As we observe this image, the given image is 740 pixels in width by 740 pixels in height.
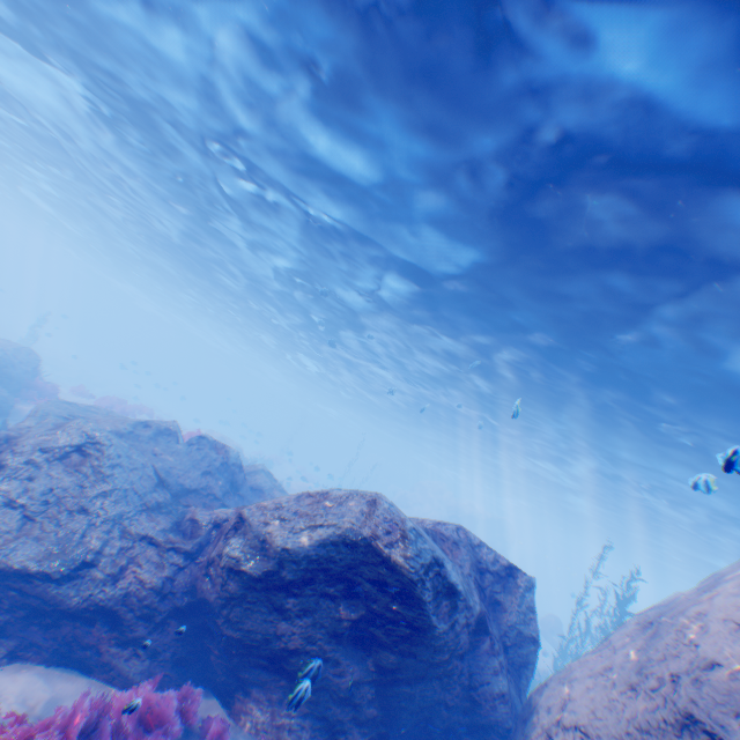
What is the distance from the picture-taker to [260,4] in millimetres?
7660

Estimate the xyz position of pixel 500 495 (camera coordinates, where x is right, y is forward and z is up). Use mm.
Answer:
(19160, 54500, -18479)

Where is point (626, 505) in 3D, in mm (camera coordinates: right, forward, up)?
(18343, 26500, -9730)

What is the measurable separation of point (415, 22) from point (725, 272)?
25.8 feet

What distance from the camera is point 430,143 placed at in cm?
855

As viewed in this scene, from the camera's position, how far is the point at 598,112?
6371 millimetres

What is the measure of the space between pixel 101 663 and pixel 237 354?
60703 mm

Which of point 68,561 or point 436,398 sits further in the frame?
point 436,398

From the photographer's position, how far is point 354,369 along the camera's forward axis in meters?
31.3

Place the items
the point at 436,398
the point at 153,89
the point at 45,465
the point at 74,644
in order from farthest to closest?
1. the point at 436,398
2. the point at 153,89
3. the point at 45,465
4. the point at 74,644

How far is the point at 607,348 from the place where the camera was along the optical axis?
11.9 meters

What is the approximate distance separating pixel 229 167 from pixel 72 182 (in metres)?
19.1

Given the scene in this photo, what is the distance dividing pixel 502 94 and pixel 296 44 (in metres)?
4.65

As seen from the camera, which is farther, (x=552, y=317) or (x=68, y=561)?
(x=552, y=317)

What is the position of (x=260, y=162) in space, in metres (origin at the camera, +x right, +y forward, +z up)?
(-3.67, 12.41, 6.96)

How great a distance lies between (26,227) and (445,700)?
77.9m

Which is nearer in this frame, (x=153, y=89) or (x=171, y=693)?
(x=171, y=693)

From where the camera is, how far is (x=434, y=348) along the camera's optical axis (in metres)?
18.9

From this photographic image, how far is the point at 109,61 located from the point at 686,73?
15385 mm

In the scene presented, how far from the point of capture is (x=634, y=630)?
6.59 metres

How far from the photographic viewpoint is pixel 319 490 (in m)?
7.28

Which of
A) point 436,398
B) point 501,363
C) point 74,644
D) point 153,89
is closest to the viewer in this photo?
point 74,644

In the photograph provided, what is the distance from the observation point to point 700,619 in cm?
565
